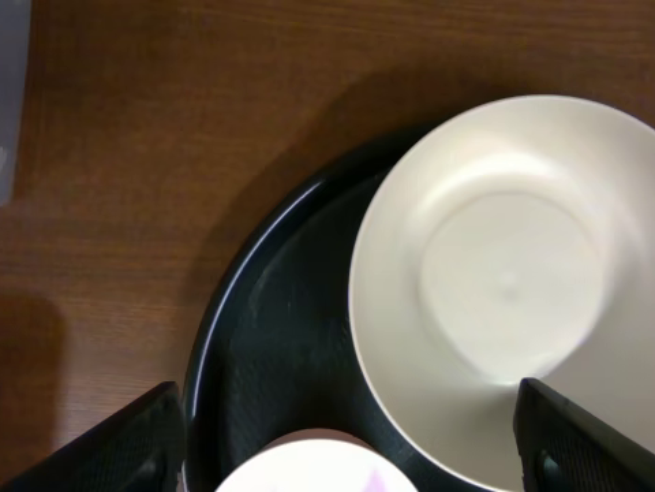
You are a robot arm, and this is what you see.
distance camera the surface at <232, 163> The surface at <232, 163> sits about 27.5 centimeters away.
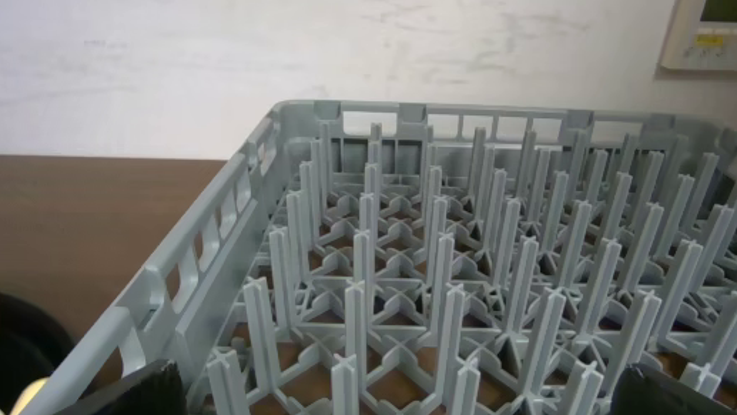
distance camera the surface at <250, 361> The surface at <250, 361> sits about 31.5 centimeters away.
